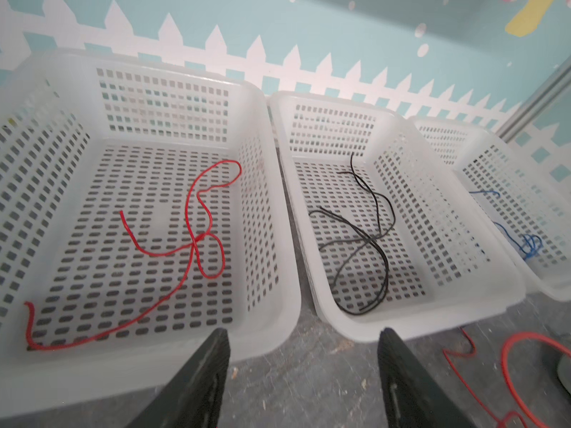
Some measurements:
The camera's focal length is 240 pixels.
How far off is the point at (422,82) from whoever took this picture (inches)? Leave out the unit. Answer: 18.2
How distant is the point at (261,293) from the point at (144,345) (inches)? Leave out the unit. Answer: 4.6
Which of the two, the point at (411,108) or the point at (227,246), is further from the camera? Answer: point at (411,108)
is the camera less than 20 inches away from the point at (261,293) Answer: yes
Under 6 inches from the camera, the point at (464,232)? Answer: no
